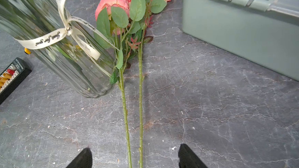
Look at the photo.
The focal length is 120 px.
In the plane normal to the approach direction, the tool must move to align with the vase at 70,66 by 98 millimetres to the left and 40 millimetres up.
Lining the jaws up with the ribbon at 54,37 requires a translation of 92 millimetres to the left and 80 millimetres up.
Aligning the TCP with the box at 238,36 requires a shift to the right.
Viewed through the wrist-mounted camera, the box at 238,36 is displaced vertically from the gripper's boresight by 79 millimetres up.
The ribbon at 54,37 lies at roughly 134 millimetres from the camera.
